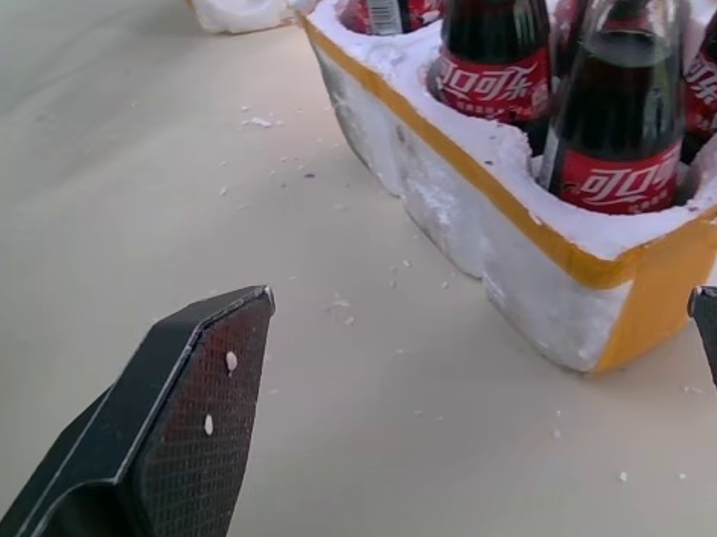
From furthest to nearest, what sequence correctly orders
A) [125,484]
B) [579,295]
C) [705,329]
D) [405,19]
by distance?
[405,19] → [579,295] → [705,329] → [125,484]

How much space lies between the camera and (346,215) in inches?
14.69

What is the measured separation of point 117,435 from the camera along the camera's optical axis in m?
0.06

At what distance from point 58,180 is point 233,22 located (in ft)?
0.67

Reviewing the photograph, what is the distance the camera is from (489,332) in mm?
302

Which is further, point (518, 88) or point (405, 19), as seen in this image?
point (405, 19)

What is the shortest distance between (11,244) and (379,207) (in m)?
0.25

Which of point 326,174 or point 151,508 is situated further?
point 326,174

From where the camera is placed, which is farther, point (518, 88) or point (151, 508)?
point (518, 88)

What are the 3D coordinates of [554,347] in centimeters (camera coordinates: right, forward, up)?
(8.7, 26.1, -3.5)

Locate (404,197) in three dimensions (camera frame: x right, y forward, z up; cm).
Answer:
(2.6, 33.9, 4.0)

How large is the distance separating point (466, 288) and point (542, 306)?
0.08m

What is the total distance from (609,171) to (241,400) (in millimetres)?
169

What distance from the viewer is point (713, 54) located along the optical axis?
23.0 centimetres

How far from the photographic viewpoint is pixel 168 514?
0.208 feet

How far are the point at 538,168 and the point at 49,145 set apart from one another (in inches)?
15.82

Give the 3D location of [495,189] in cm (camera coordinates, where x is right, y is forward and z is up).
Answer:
(5.3, 23.0, 3.1)

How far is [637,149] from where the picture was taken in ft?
0.66

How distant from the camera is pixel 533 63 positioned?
0.833 feet

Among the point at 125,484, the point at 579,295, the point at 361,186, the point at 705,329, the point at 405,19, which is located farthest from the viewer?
the point at 361,186

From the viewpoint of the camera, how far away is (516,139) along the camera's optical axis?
242 mm

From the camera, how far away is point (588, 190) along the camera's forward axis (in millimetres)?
216

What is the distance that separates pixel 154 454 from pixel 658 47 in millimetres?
195
